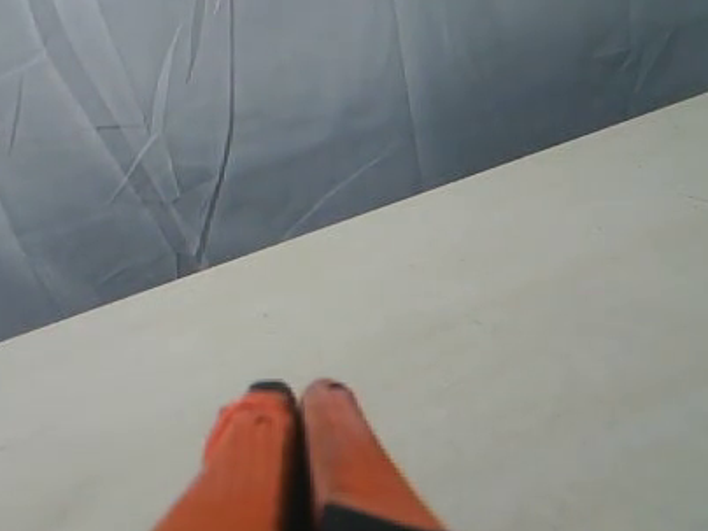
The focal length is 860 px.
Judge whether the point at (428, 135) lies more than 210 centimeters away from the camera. no
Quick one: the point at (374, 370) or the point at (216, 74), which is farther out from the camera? the point at (216, 74)
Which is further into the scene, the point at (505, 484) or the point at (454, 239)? the point at (454, 239)
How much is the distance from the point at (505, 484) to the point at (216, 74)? 44.8 centimeters
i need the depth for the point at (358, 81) 82.5 centimeters
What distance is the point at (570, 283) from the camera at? 63.9 centimeters
